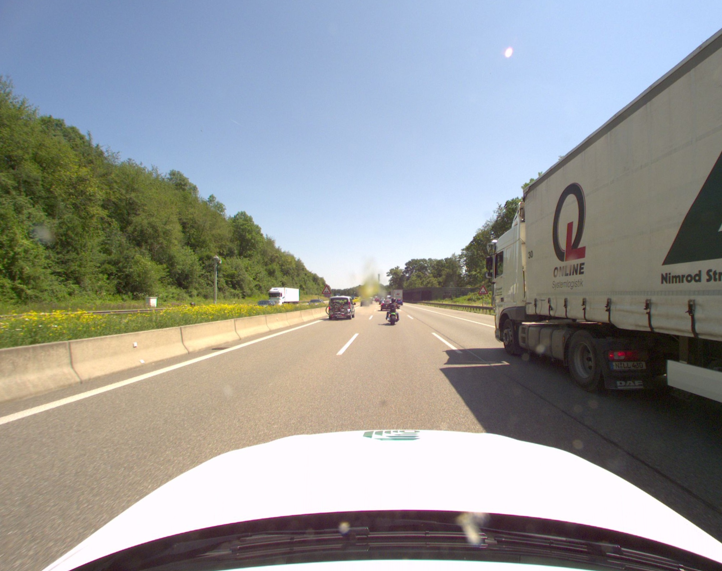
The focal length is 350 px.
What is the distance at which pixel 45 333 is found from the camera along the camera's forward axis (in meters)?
7.17

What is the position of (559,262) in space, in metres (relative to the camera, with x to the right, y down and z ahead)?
(3.70, -0.41, 6.22)

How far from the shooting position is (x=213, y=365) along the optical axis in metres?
8.64

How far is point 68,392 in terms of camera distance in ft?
20.9

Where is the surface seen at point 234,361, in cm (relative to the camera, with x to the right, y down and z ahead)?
(-323, 194, 925)

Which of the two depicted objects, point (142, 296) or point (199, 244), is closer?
point (142, 296)

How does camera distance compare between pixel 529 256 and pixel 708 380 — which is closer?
pixel 708 380

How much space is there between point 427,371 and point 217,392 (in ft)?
13.1

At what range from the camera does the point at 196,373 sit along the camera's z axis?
7789 mm

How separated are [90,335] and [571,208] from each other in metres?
10.0

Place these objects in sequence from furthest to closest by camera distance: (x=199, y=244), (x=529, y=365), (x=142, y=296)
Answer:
1. (x=199, y=244)
2. (x=142, y=296)
3. (x=529, y=365)

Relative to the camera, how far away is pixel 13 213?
34.7 m

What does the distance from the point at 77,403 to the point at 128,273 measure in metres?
48.1

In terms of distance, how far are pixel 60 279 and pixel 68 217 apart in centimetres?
975

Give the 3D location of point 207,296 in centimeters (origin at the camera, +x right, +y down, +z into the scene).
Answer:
(-2784, 206, 6640)

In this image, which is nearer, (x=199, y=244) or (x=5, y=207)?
(x=5, y=207)

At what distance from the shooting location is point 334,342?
12716 millimetres

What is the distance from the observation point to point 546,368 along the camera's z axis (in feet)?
23.7

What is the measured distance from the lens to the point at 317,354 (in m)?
10.0

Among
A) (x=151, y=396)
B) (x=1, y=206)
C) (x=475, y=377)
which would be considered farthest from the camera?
(x=1, y=206)

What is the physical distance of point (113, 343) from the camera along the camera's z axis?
26.2ft

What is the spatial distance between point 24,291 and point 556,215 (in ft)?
136

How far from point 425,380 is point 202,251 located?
74533mm
